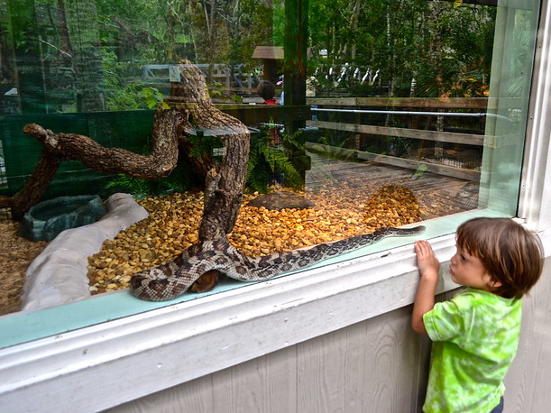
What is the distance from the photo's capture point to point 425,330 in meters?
1.49

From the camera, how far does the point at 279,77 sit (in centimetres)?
282

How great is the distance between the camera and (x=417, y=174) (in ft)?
8.82

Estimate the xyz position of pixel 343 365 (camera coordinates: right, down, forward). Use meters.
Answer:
(0.22, 0.52, 1.44)

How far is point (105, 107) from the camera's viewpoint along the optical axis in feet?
7.53

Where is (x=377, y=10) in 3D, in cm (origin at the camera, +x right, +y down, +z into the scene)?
(58, -111, 253)

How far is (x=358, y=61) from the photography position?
256 cm

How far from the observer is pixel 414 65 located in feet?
8.06

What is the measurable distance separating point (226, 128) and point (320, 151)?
34.0 inches

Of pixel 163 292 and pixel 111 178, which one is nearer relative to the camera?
pixel 163 292

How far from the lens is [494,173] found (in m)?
1.97

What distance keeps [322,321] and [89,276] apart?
79cm

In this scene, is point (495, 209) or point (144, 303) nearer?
point (144, 303)

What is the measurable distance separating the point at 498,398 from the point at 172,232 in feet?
4.74

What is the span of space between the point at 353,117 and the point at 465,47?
741mm

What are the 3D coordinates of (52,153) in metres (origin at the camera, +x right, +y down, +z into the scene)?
(-1.02, -0.24, 2.05)

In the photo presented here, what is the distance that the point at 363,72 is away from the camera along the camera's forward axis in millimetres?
2567

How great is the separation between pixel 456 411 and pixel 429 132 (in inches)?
59.6

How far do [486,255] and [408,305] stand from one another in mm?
312

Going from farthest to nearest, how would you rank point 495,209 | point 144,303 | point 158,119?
1. point 158,119
2. point 495,209
3. point 144,303

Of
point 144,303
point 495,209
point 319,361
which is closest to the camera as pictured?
point 144,303

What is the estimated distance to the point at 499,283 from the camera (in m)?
1.40

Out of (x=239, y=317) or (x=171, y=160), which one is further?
(x=171, y=160)
